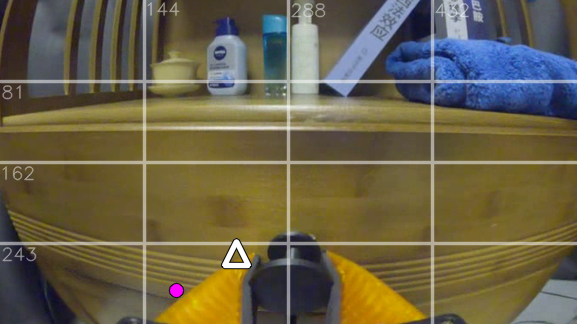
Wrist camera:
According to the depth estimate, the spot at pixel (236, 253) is 0.151 m from the camera.
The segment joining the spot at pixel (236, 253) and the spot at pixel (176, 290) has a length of 0.059 m.
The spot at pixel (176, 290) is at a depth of 0.159 m.
